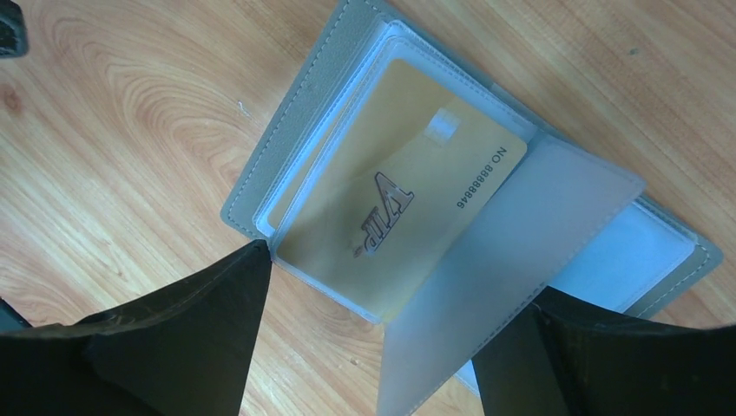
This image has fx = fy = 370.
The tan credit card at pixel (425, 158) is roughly 2in across.
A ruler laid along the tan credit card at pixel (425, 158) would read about 3in.
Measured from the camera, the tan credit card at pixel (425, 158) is 5in away.
